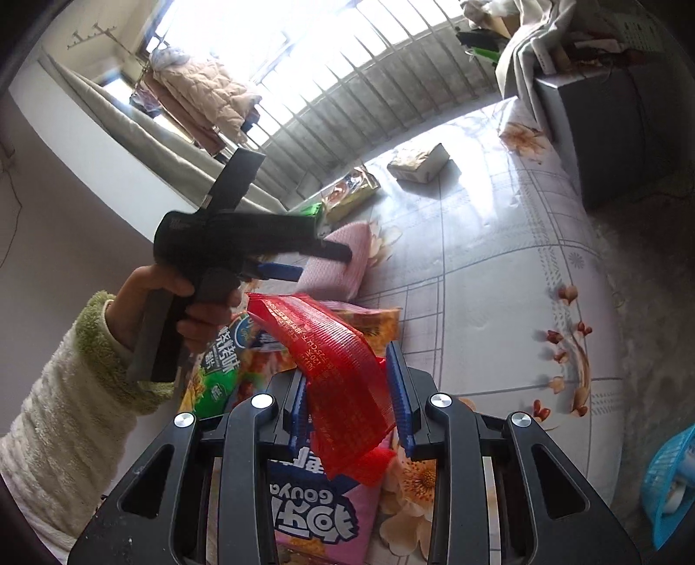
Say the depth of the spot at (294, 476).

0.149 m

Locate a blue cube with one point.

I can't answer that: there isn't a blue cube in the photo.

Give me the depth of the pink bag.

0.130 m

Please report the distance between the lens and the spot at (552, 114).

0.439 m

